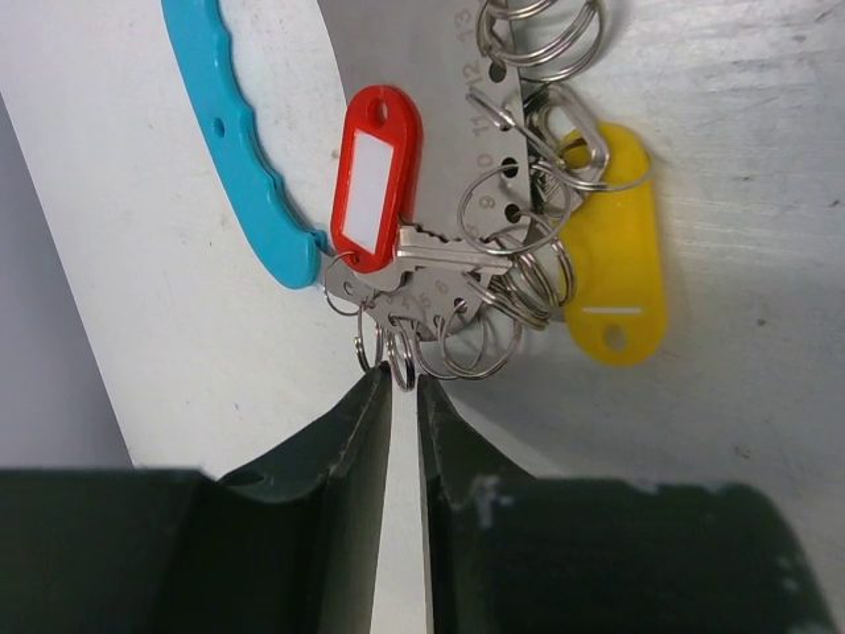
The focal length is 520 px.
Input: Does dragging the yellow tag at <614, 313> leftward take it away from the middle of the image?
Output: no
Input: If a text caption were centered exactly between the small silver key at <420, 250> and the yellow tag at <614, 313>, on which side of the caption would the yellow tag at <614, 313> be: right or left?
Output: right
